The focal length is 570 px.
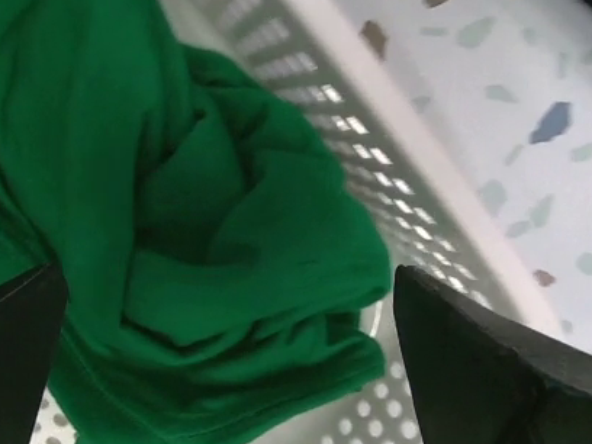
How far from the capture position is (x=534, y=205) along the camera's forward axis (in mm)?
254

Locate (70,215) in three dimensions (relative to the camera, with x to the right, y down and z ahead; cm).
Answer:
(-7.1, -0.2, 17.4)

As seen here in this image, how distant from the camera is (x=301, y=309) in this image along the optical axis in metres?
0.20

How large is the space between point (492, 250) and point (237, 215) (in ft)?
0.25

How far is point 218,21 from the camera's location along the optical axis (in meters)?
0.19

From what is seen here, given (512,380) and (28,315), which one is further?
(28,315)

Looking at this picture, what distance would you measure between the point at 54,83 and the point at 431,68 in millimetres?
145

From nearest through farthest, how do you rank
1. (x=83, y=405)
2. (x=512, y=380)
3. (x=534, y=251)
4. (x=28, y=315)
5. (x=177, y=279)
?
(x=512, y=380), (x=28, y=315), (x=177, y=279), (x=83, y=405), (x=534, y=251)

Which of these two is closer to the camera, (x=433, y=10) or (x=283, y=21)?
(x=283, y=21)

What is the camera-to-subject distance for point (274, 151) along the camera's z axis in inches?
7.17

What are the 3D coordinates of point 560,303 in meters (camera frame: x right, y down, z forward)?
(0.121, 0.037, 0.270)

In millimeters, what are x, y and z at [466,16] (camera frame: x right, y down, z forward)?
(68, -82, 226)

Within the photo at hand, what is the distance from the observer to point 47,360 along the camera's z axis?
0.14 metres

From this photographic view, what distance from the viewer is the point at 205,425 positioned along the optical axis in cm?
20.7

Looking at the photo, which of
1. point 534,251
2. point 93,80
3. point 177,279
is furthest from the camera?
point 534,251

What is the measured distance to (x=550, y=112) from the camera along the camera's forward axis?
24.3 cm

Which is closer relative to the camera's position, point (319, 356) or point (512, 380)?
point (512, 380)

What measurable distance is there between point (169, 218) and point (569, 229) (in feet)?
0.59

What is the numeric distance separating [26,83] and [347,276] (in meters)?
0.12

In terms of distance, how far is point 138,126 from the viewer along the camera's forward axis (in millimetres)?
170

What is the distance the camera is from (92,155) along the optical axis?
169mm

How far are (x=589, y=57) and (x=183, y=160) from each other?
0.581 feet

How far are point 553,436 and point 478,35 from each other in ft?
0.62
